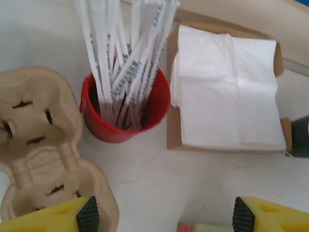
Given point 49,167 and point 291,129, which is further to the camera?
point 291,129

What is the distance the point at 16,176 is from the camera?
0.827 feet

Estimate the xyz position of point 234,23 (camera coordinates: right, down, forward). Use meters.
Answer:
(0.153, -0.175, 0.468)

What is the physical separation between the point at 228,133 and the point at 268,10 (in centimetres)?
22.6

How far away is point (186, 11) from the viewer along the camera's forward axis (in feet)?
1.494

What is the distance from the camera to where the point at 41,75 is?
0.916 ft

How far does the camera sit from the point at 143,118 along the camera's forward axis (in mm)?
380

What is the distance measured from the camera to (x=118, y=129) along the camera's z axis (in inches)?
10.77

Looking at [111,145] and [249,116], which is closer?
[111,145]

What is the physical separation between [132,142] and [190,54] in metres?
0.171

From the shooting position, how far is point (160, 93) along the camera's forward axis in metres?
0.321

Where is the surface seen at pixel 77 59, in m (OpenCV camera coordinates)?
(-0.120, -0.088, 0.392)

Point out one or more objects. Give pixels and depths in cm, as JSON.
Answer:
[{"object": "napkin box", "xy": [227, 91], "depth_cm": 41.7}, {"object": "cardboard cup carrier", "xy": [33, 154], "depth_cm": 26.0}]

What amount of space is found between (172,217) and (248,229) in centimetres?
33.2

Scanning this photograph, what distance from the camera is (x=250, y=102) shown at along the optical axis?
0.429 m

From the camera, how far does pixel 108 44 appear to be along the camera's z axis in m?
0.253

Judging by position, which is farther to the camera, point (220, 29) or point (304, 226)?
point (220, 29)

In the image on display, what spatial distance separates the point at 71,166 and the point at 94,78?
0.101 meters
